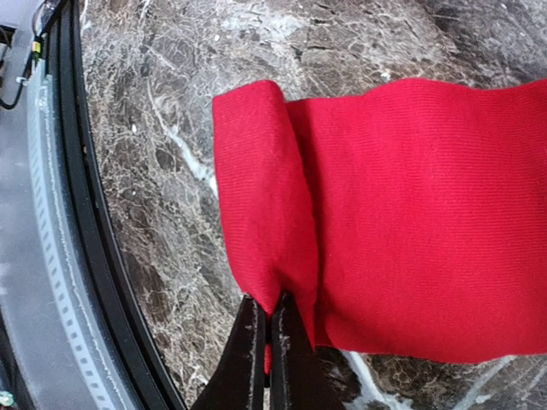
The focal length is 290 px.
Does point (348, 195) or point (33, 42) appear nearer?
point (348, 195)

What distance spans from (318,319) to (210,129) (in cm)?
8.1

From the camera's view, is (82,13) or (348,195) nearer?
(348,195)

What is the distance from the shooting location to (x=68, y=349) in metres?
0.193

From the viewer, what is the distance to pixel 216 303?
0.372 feet

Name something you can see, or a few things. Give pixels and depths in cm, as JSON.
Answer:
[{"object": "black rail", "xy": [95, 257], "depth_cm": 16.2}]

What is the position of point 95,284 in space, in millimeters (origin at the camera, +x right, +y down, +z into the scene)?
(-110, 51, 164)

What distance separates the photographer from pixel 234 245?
7.8 cm

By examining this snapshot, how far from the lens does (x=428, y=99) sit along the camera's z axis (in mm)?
63

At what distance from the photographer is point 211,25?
0.375ft

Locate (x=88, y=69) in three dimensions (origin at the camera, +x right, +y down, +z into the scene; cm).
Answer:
(-13.1, -10.1, 17.3)

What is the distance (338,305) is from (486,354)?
0.155 ft

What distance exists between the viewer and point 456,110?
61 mm

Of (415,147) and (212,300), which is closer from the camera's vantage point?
(415,147)

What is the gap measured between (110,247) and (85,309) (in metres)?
0.060

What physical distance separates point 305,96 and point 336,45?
0.022m

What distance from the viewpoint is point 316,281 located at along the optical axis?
3.22 inches

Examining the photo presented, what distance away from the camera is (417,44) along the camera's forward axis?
0.244ft
